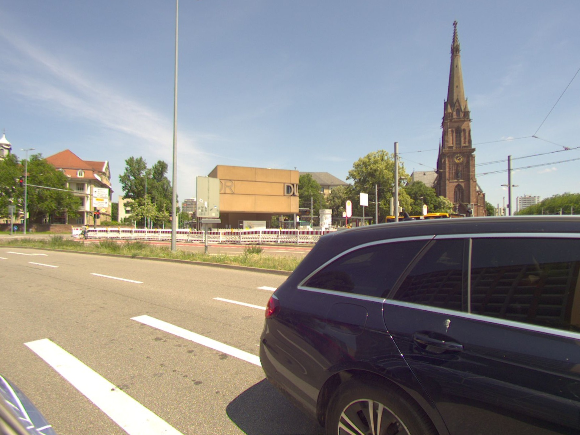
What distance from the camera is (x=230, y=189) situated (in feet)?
125

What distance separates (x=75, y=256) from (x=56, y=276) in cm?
790

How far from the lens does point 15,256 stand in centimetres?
1849

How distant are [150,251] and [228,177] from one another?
20371 millimetres

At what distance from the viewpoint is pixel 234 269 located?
11.4 meters

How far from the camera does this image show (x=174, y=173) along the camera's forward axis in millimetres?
16312

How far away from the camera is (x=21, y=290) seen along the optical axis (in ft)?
27.9

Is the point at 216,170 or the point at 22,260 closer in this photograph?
the point at 22,260

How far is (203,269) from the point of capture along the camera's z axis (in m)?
11.6

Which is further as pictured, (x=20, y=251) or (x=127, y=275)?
(x=20, y=251)

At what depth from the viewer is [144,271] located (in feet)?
37.3

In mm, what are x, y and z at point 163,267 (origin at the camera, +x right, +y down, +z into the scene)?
(-4426, 1673, 12703)

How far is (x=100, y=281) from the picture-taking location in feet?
31.7

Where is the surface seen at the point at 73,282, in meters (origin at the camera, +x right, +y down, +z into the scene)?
(-5.63, 1.64, 9.55)

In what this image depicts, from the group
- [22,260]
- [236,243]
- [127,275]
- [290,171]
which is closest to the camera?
[127,275]

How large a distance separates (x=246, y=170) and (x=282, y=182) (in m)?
4.24

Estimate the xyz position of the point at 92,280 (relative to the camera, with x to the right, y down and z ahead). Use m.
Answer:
(-5.35, 1.64, 9.90)

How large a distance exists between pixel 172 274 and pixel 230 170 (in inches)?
1120

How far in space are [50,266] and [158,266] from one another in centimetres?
414

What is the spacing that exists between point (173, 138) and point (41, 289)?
918 centimetres

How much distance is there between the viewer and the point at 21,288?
8761 mm

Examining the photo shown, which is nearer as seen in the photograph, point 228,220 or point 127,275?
point 127,275

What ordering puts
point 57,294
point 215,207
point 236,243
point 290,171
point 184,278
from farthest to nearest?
point 290,171 → point 236,243 → point 215,207 → point 184,278 → point 57,294
